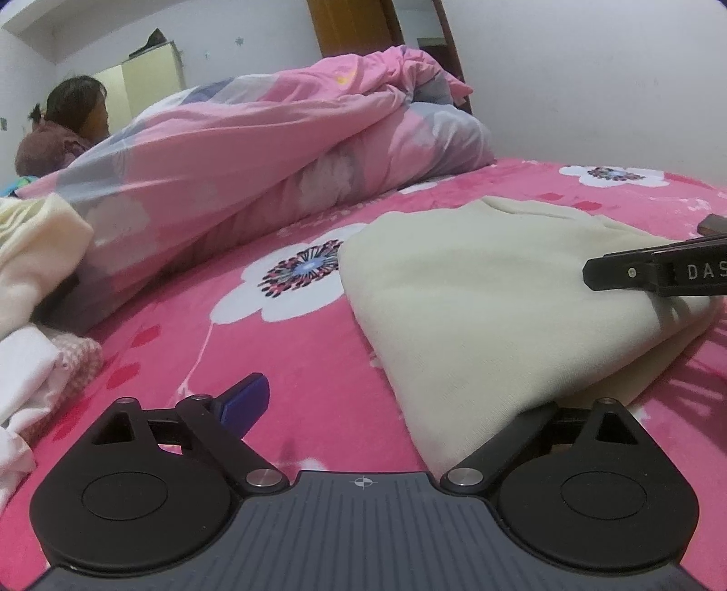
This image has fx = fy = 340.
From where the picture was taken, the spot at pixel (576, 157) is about 127.3 centimetres away.
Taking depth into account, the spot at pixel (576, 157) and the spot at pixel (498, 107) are 58.5 centimetres apart.
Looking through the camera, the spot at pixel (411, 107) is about 73.7 centimetres away.
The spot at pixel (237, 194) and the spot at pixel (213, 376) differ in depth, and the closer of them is the spot at pixel (213, 376).
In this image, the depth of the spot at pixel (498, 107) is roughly 160.2 centimetres.
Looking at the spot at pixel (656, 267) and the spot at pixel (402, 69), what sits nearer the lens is the spot at pixel (656, 267).
